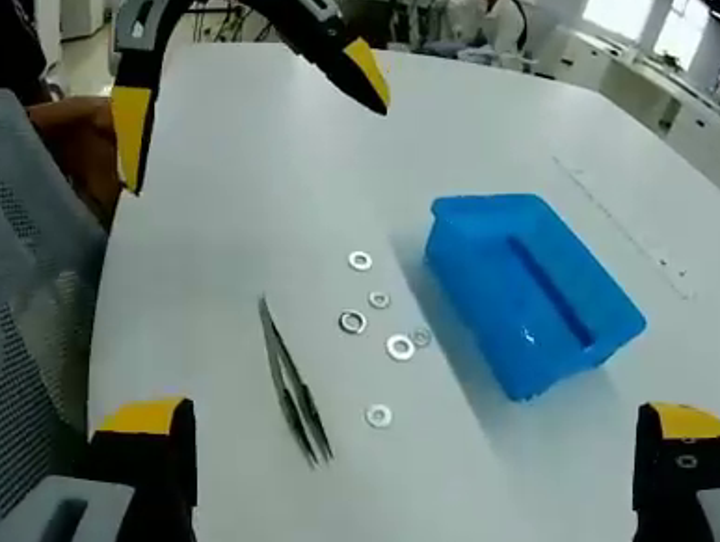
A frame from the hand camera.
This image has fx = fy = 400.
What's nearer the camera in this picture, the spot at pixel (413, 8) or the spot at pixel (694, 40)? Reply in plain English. The spot at pixel (413, 8) is nearer.
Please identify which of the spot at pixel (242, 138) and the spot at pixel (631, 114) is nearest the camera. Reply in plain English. The spot at pixel (242, 138), it seems.
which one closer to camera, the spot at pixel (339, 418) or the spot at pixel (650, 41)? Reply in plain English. The spot at pixel (339, 418) is closest.
